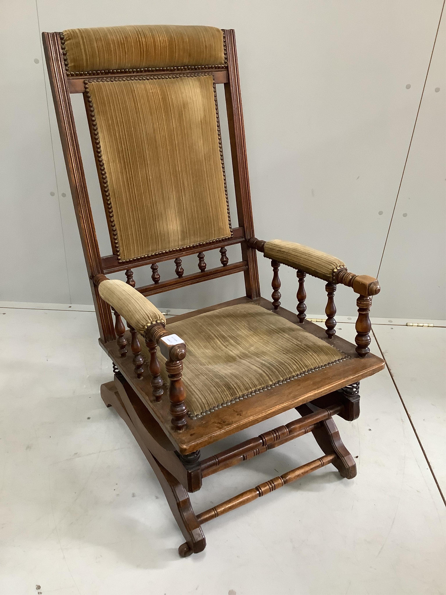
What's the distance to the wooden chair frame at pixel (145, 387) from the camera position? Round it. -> approx. 137 centimetres
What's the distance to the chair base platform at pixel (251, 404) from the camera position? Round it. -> approx. 130 centimetres
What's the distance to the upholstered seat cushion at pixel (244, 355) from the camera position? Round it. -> approx. 145 centimetres
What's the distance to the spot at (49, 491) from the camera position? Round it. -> approx. 157 centimetres
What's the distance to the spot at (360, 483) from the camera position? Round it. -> approx. 159 centimetres
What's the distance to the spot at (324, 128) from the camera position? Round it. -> approx. 201 centimetres
